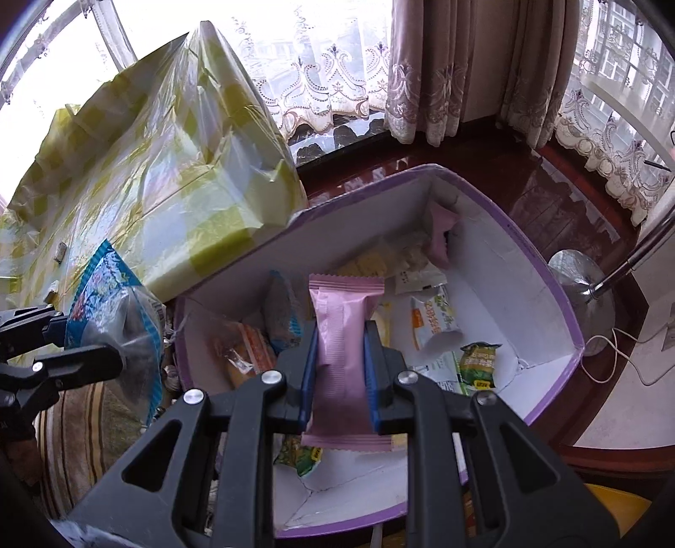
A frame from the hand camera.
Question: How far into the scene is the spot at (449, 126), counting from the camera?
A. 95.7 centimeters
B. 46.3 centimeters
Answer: A

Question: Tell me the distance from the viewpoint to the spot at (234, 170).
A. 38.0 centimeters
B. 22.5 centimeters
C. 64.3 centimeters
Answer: B

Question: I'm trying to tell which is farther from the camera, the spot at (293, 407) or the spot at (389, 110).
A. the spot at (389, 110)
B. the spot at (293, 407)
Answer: A

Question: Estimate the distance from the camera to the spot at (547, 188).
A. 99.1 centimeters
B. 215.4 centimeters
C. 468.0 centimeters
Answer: A

